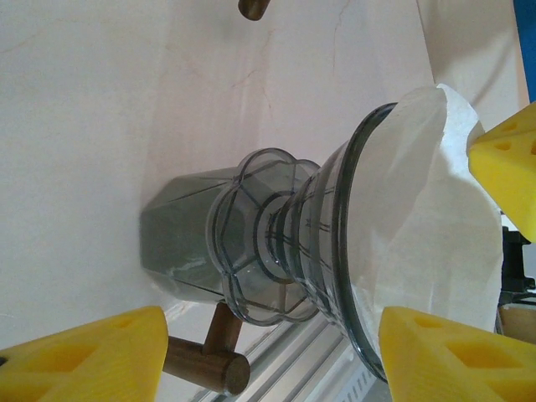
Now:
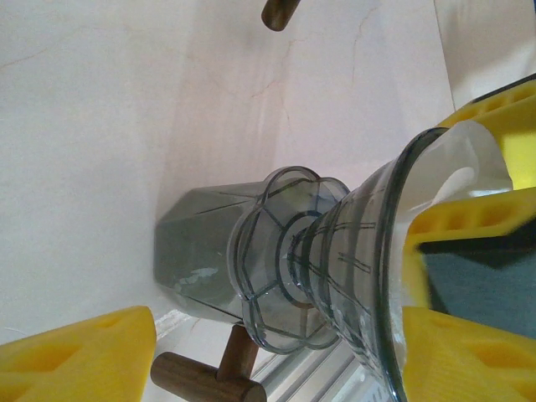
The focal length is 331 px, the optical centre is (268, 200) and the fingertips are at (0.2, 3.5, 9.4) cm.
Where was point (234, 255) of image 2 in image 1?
[213, 233]
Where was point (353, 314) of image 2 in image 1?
[319, 273]
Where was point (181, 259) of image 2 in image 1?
[165, 243]
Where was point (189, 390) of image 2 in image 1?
[176, 366]
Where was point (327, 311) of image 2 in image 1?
[301, 281]
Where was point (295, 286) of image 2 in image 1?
[274, 263]
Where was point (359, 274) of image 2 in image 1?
[323, 235]
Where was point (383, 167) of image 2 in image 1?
[345, 142]
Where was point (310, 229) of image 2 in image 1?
[284, 206]
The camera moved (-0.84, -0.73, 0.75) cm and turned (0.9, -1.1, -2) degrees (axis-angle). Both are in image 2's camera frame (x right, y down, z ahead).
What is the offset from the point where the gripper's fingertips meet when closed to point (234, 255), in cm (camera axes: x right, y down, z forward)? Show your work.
Match in image 1: (213, 233)
Lens distortion: small
Without the rotation = (213, 233) rotated by (-0.9, 1.1, 2) degrees = (218, 236)
Parallax in y = 236 − 255 = -19 px
Pixels from centre = 236 − 200 = 36 px
Depth = (focal length × move down − pixels from centre × move ahead) ÷ parallax = (331 × (-0.73) − 36 × 0.75) ÷ (-19) = (-241.63 − 27) ÷ (-19) = -268.63 ÷ (-19) = 14.1 cm
Right of the camera = (x − centre x) × depth ÷ focal length = (234 − 268) × 14.1 ÷ 331 = -1.4 cm
Down from the camera = (y − centre y) × depth ÷ focal length = (255 − 200) × 14.1 ÷ 331 = 2.3 cm
From the fingertips = (right, down, depth) − fingertips = (-1.4, 2.3, 14.1) − (0.2, 3.5, 9.4) = (-1.6, -1.2, 4.7) cm
Between the fingers? no
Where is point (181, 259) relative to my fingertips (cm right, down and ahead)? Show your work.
Match in image 1: (165, 243)
Lens distortion: small
Without the rotation = (165, 243) rotated by (-0.9, 1.1, 2) degrees = (170, 245)
Parallax in y = 245 − 259 = -14 px
Pixels from centre = 245 − 200 = 45 px
Depth = (focal length × move down − pixels from centre × move ahead) ÷ parallax = (331 × (-0.73) − 45 × 0.75) ÷ (-14) = (-241.63 − 33.75) ÷ (-14) = -275.38 ÷ (-14) = 19.7 cm
Right of the camera = (x − centre x) × depth ÷ focal length = (181 − 268) × 19.7 ÷ 331 = -5.2 cm
Down from the camera = (y − centre y) × depth ÷ focal length = (259 − 200) × 19.7 ÷ 331 = 3.5 cm
From the fingertips = (right, down, depth) − fingertips = (-5.2, 3.5, 19.7) − (0.2, 3.5, 9.4) = (-5.4, 0.0, 10.3) cm
Between the fingers? no
